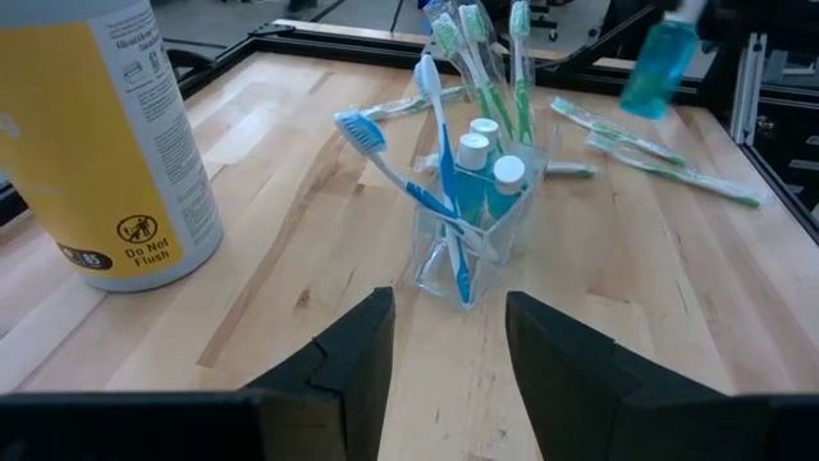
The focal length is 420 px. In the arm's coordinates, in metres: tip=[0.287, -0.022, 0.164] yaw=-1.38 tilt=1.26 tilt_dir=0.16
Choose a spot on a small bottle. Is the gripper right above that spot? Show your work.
Small bottle: at (509, 168)
Where the gripper would land: below the image
Offset right in the image ≈ 0.065 m
Offset up in the image ≈ 0.193 m
Image right, in the arm's axes = (cos(yaw), sin(yaw)) = (cos(-1.38), sin(-1.38)) = (0.190, -0.982)
Image up, in the arm's axes = (-sin(yaw), cos(yaw)) = (0.982, 0.190)
Move = offset right × image right + offset up × image up = 0.065 × (0.190, -0.982) + 0.193 × (0.982, 0.190) = (0.202, -0.027) m
New position = tip + move = (0.287, -0.022) + (0.202, -0.027) = (0.489, -0.049) m
Length of the move = √(0.202² + (-0.027)²) = 0.204 m
Lined up (within 0.02 m)? 0.204 ≥ 0.02, so no
